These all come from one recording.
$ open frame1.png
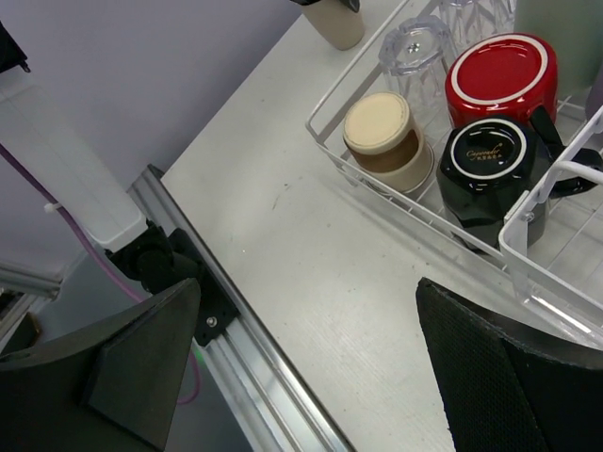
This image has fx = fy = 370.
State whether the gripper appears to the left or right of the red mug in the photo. left
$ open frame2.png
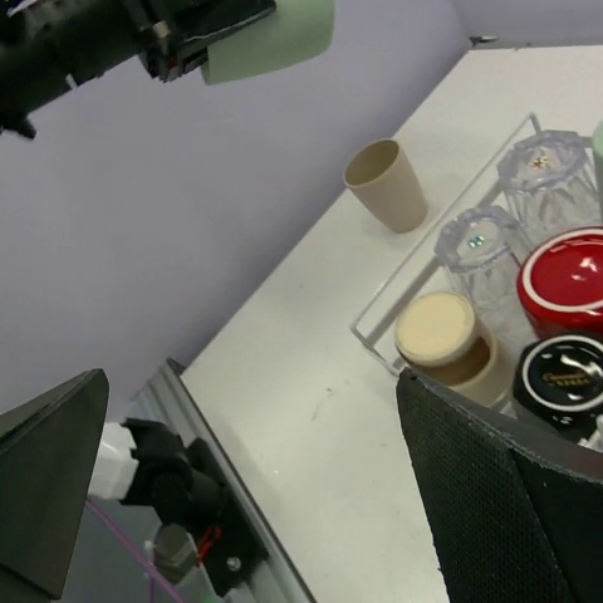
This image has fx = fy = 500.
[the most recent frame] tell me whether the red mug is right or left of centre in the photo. right
